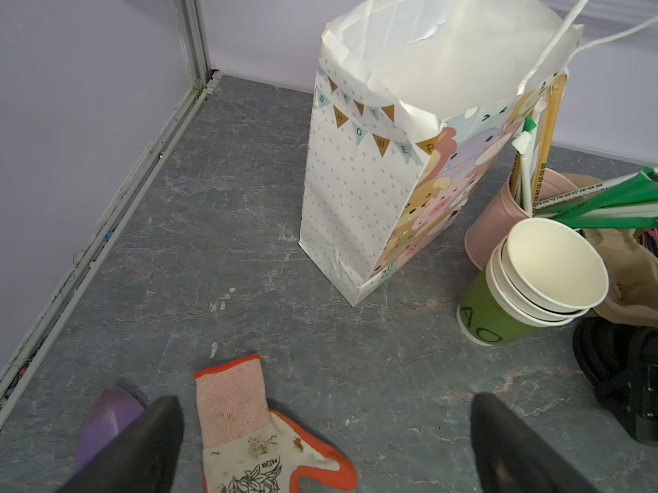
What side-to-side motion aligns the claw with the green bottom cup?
18.6 cm right
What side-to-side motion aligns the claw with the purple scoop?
19.1 cm left
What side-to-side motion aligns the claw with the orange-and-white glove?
5.3 cm left
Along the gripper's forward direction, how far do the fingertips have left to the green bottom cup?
about 21.0 cm
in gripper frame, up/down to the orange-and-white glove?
21.9 cm down
